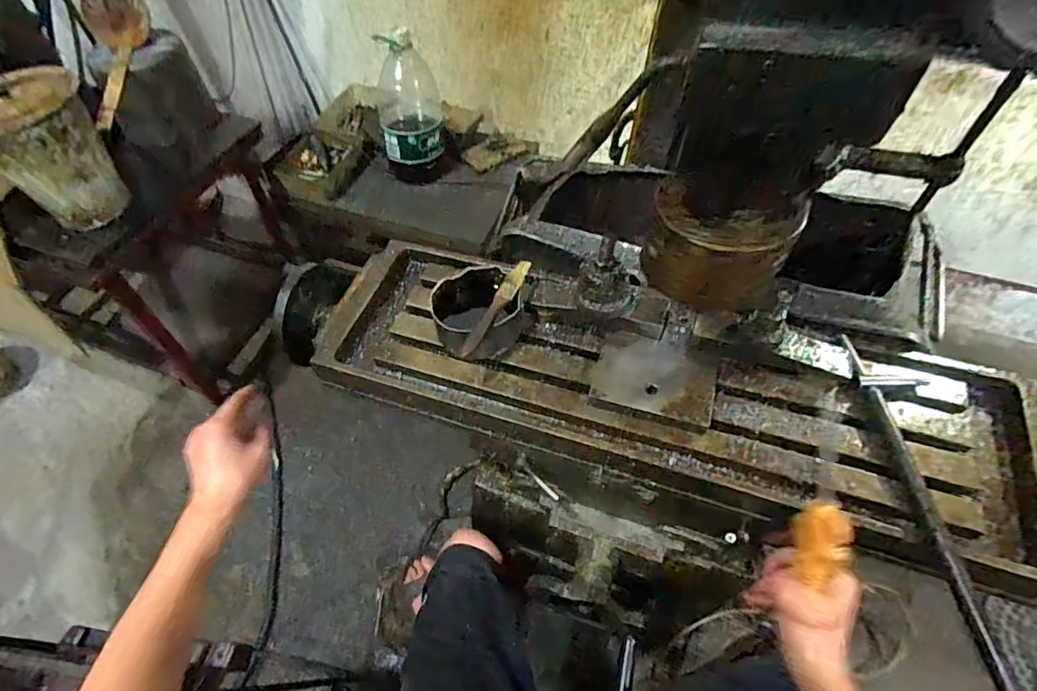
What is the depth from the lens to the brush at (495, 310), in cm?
58.7
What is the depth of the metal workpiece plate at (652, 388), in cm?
57.1
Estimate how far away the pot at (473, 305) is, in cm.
62.9
